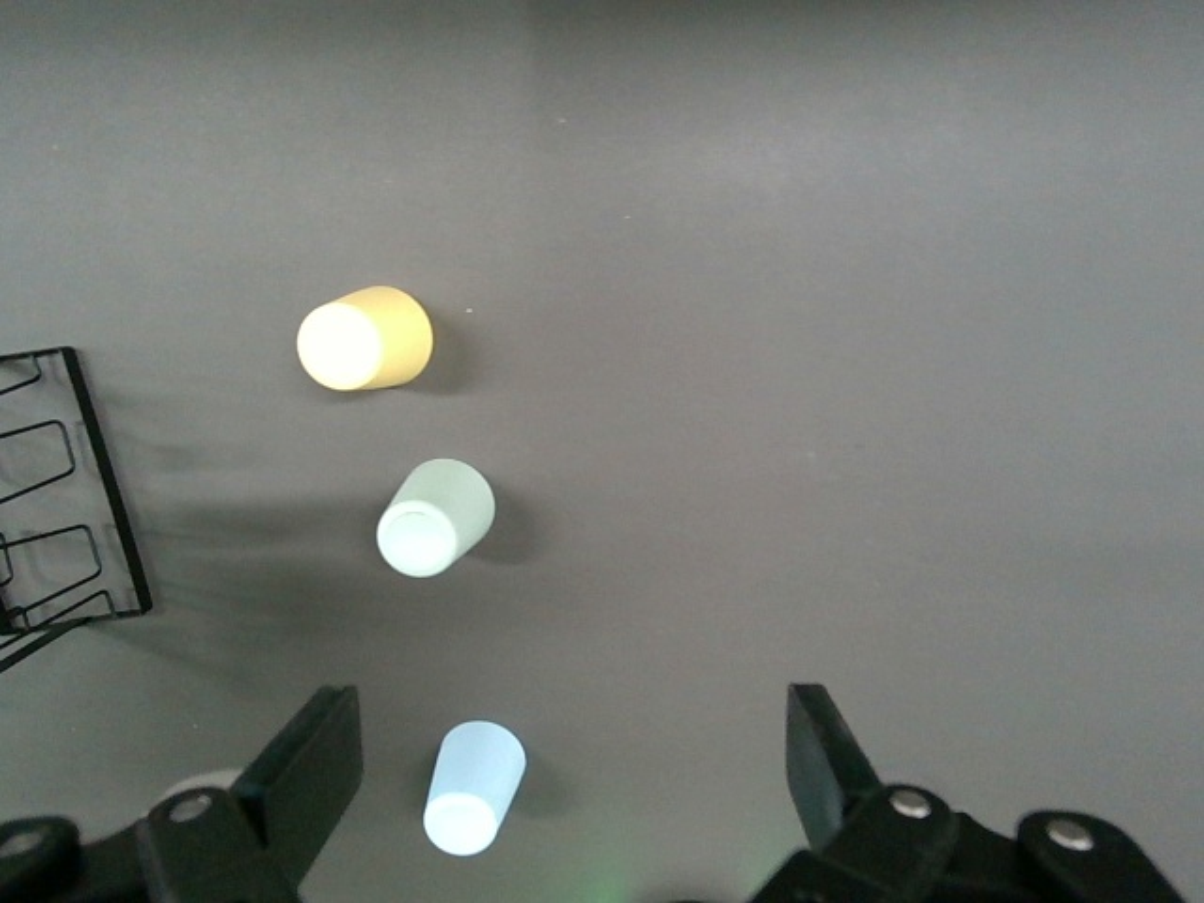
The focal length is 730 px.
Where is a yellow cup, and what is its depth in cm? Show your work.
Pixel: (369, 339)
Opposite edges: (358, 292), (371, 387)
Apparent size = sqrt((371 - 358)**2 + (387 - 292)**2) = 96 px
Actual size ~ 6.8 cm
Distance from the camera = focal length * actual size / apparent size = 730 * 6.8 / 96 = 51.7 cm
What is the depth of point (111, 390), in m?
0.576
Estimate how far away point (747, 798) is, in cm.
64.4
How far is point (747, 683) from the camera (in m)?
0.617
